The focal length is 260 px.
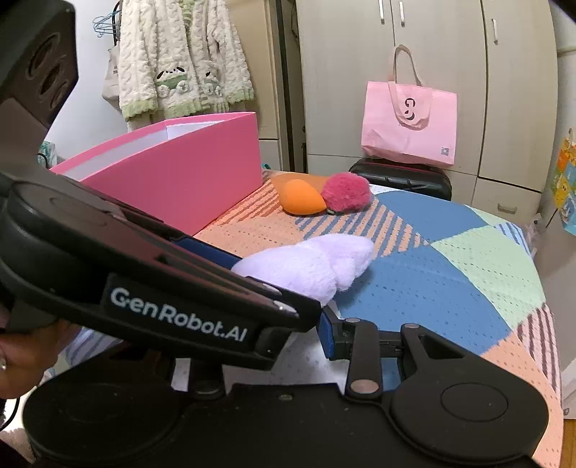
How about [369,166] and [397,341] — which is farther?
[369,166]

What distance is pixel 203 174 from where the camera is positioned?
27.9cm

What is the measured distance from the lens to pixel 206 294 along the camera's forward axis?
0.059m

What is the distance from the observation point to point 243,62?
2.994ft

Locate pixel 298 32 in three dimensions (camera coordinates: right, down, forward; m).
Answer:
(0.055, -0.825, 0.771)

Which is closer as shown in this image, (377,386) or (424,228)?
(377,386)

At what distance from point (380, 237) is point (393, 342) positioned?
185 mm

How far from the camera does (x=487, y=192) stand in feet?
2.735

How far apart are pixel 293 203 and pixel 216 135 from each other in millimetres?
119

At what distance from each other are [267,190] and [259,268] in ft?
0.824

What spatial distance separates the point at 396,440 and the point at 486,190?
115.0 cm

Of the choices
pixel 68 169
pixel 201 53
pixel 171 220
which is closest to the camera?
pixel 171 220

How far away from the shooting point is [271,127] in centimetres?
116.4

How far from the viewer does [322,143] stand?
1.008 metres

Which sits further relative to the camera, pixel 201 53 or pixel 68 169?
pixel 201 53

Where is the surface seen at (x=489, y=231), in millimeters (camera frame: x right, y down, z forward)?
(247, -22, 255)

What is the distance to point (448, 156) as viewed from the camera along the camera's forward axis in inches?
27.41

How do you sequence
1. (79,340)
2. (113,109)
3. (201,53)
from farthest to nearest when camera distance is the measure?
(113,109)
(201,53)
(79,340)

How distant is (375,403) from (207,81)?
43.99 inches

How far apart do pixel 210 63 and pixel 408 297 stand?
1.099m

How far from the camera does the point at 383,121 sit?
766 mm

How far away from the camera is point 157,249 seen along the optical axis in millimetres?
66

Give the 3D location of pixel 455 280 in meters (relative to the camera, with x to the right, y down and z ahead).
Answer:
(0.147, 0.027, 0.196)
